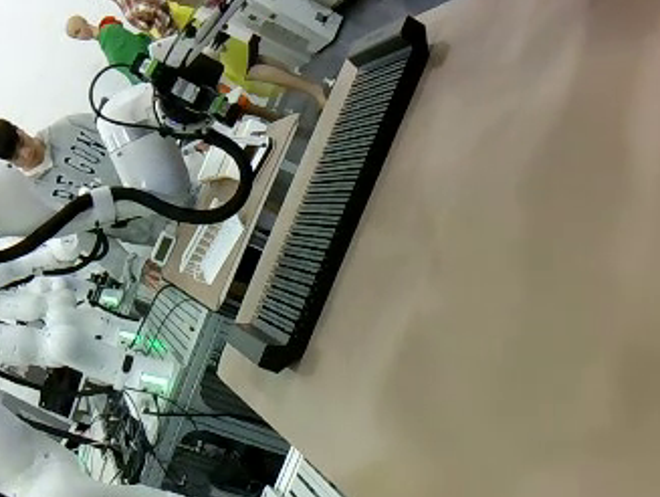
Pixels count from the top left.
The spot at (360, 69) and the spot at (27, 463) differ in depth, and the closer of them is the spot at (27, 463).
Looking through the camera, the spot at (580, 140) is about 55.2 cm away.
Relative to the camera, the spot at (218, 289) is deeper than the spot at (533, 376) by 152.9 cm.
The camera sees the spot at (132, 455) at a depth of 209.2 cm.
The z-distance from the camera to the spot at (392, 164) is 86.5 cm.
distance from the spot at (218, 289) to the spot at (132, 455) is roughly 59.2 cm
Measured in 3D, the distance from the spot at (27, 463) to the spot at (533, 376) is 68.3 cm.
